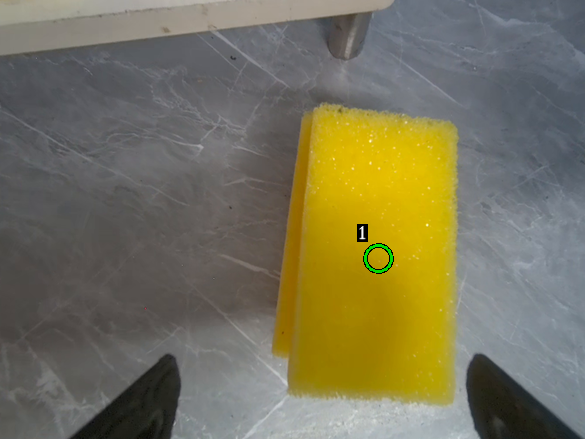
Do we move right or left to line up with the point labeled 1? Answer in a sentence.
To line up with the point labeled 1, the gripper must shift right.
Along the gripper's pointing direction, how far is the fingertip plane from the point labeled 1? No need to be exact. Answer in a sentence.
Measured along the approach axis, the fingertips are short of the point labeled 1 by 0.04 m.
